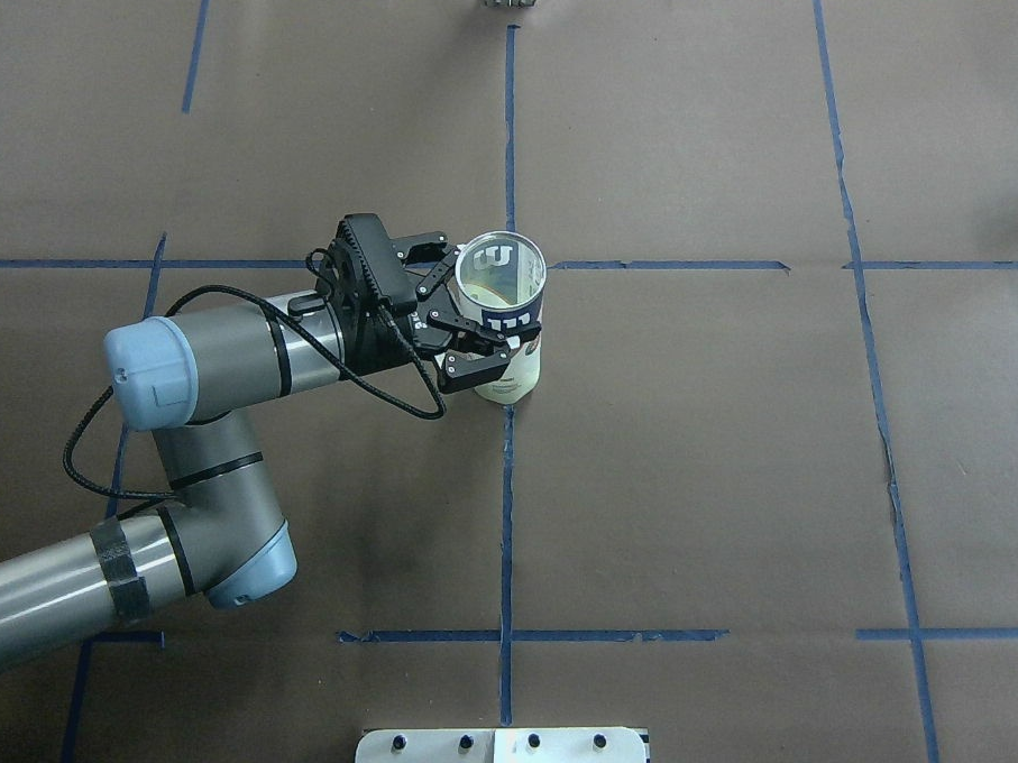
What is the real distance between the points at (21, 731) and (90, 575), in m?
0.280
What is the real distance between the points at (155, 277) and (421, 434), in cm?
36.0
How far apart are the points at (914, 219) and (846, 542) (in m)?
0.397
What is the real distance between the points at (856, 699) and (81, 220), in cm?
97.2
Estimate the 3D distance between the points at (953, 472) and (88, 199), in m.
1.018
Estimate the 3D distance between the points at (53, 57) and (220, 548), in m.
0.747
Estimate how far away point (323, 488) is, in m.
0.803
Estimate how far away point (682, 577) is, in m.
0.784
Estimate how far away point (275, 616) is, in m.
0.760
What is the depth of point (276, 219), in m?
0.919
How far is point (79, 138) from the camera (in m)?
0.954
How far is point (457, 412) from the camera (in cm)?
83.5
